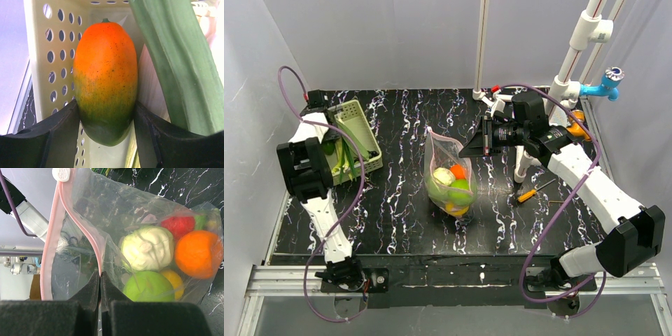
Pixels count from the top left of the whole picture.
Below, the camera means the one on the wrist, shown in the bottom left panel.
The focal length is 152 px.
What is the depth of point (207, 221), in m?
0.293
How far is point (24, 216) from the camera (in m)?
0.397
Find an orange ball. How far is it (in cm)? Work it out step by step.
Position in the image: (198, 254)
Endpoints: (188, 275), (209, 232)
Size in the image = √((209 - 188)² + (275 - 232)²) = 48 px
Physical size ≈ 8.2 cm
Distance from the camera = focal length × physical size / size in the image = 152 × 8.2 / 48 = 26.0 cm
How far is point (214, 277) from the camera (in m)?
0.298
